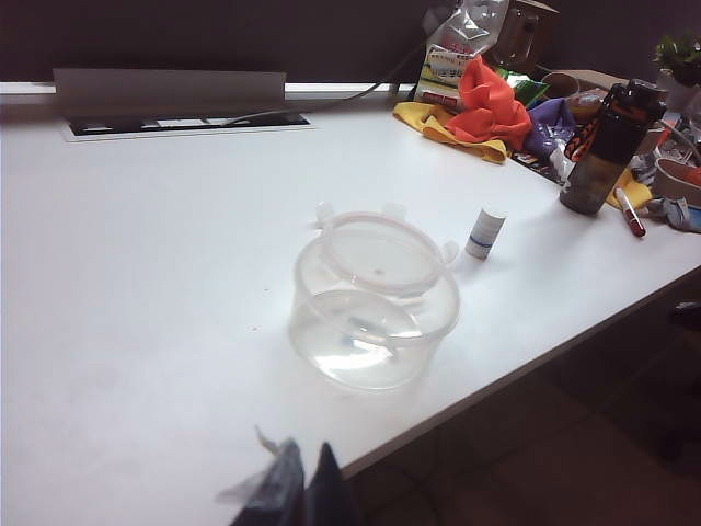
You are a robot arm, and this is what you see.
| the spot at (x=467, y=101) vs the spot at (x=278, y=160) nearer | the spot at (x=278, y=160) |
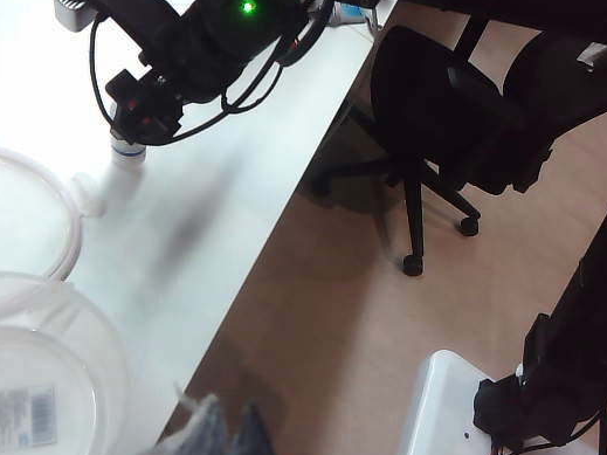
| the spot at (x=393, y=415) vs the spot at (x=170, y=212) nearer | the spot at (x=170, y=212) |
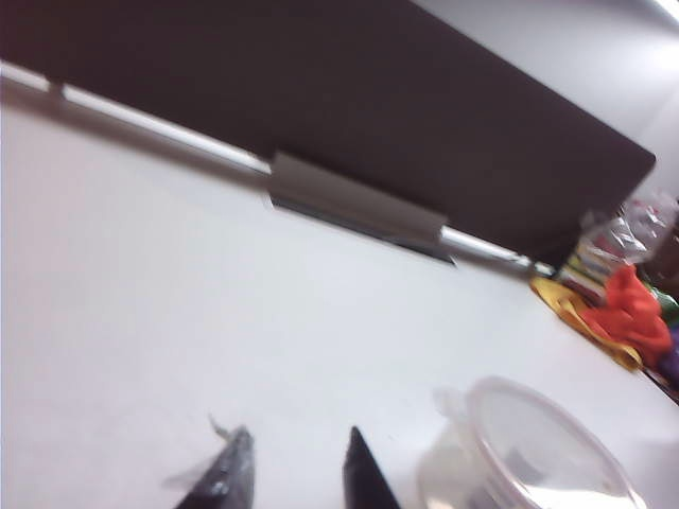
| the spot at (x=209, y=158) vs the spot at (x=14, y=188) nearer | the spot at (x=14, y=188) |
